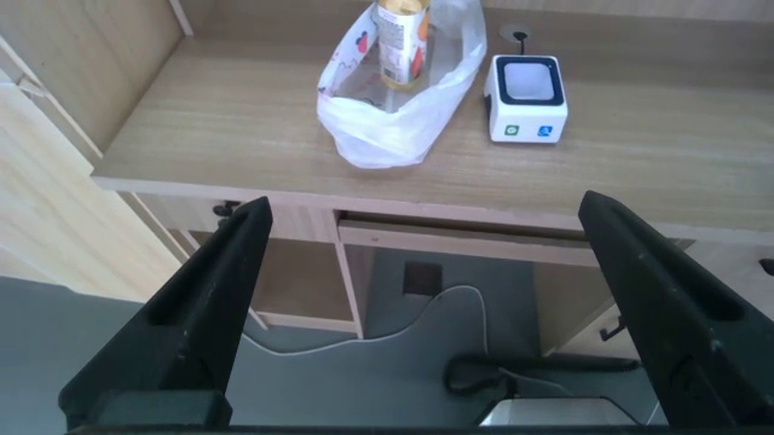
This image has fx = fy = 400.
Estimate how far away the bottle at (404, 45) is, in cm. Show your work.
True span: about 6.8 cm
Endpoints: (379, 45), (426, 45)
Span in the image = 426 - 379 = 47 px
Distance = focal length * true span / span in the image = 400 * 6.8 / 47 = 57.9 cm
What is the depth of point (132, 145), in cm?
56.8
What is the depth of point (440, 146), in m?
0.56
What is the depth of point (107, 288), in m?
1.07
